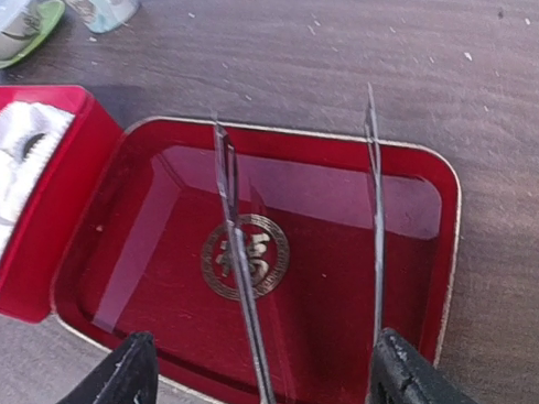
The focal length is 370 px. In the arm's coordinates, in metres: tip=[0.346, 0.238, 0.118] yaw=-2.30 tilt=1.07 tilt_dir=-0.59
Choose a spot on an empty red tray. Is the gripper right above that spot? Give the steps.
Empty red tray: at (443, 253)
Spot straight below the gripper: (313, 367)
Gap right in the picture ≈ 0.079 m
Gap up in the picture ≈ 0.052 m
Picture right, in the arm's axes = (cos(yaw), sin(yaw)) = (cos(-2.30), sin(-2.30)) = (-0.666, -0.746)
Picture up, in the arm's axes = (-sin(yaw), cos(yaw)) = (0.746, -0.666)
Move = gap right * picture right + gap up * picture up = 0.079 * (-0.666, -0.746) + 0.052 * (0.746, -0.666) = (-0.014, -0.094) m
Target = tip + move = (0.346, 0.238) + (-0.014, -0.094) = (0.332, 0.144) m
Distance to move = sqrt((-0.014)^2 + (-0.094)^2) = 0.095 m
Lined up (within 0.02 m)? 0.095 >= 0.02, so no
